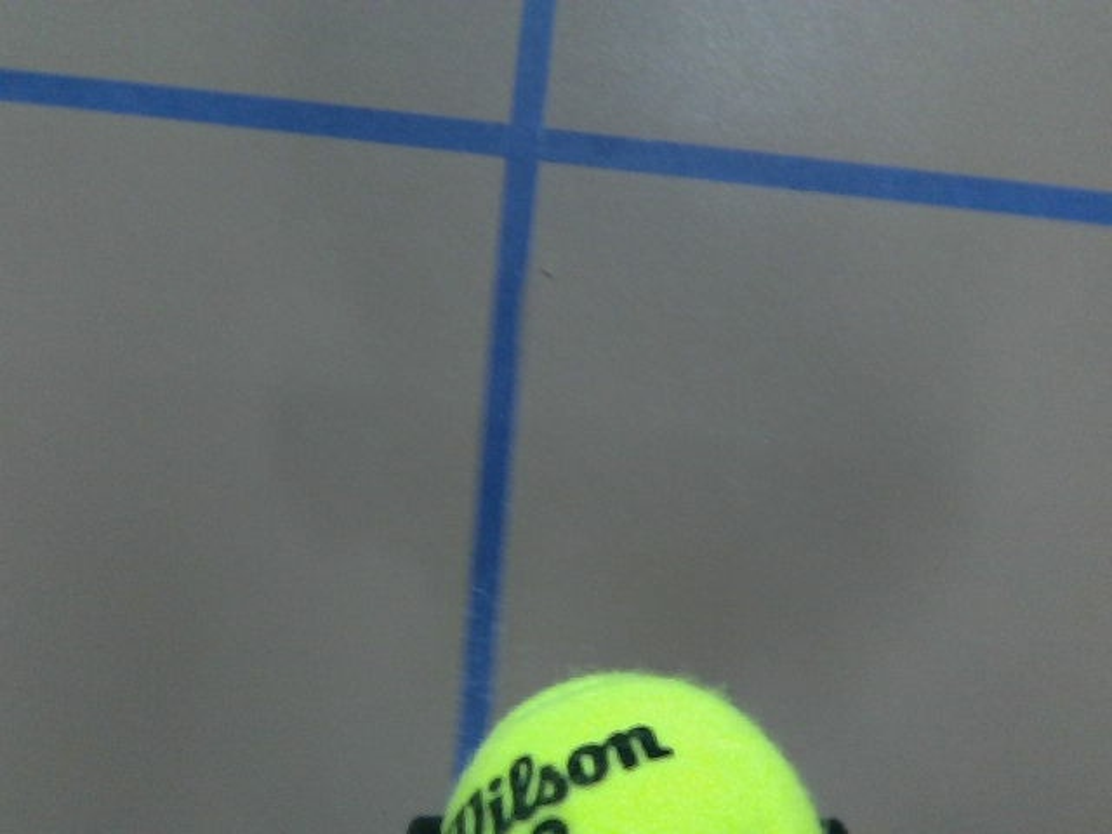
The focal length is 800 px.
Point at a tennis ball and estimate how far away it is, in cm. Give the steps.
Location: (612, 751)
Endpoints: (476, 753), (779, 753)
Span in pixels = 779 − 476 = 303 px
Real span ≈ 5.3 cm
Distance from the camera = focal length × real span ÷ span in pixels = 800 × 5.3 ÷ 303 = 14.0 cm
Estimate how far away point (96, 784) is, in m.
0.251
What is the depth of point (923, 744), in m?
0.241
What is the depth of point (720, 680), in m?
0.244
